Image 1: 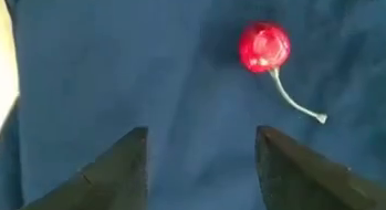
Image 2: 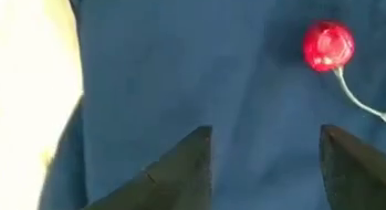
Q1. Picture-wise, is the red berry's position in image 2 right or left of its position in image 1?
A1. Right.

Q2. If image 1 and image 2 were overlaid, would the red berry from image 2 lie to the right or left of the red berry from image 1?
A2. Right.

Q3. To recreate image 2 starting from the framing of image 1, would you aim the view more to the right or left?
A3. Left.

